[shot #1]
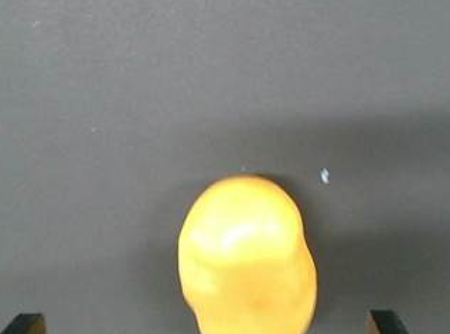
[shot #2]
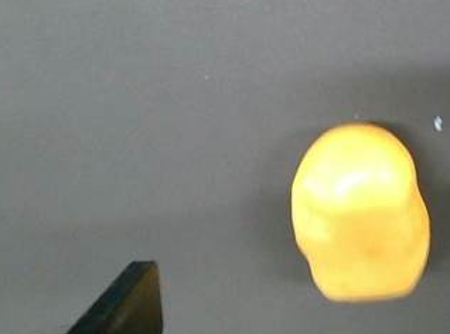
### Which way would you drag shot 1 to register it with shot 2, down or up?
Up.

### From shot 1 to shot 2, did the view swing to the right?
No.

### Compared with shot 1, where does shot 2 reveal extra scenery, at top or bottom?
Bottom.

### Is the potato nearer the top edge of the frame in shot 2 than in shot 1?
Yes.

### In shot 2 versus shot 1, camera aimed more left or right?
Left.

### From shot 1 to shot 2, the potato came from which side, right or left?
Left.

